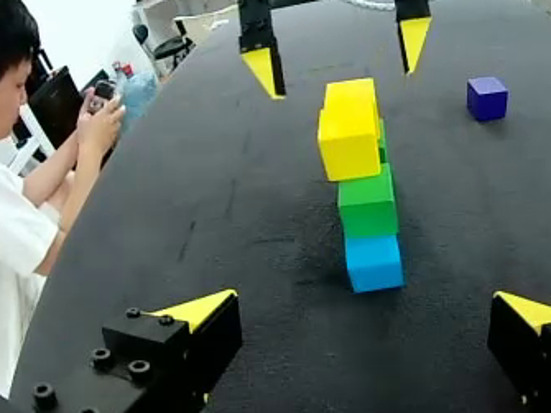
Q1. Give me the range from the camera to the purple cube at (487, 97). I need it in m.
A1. Around 0.252 m.

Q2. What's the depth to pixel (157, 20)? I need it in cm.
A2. Around 261.8 cm.

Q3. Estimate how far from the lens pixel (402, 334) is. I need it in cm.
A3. Around 18.0 cm.

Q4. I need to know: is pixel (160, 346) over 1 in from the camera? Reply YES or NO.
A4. YES.

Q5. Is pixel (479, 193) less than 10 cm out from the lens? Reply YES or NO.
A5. NO.

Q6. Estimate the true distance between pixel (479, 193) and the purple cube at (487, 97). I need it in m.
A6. Around 0.099 m.

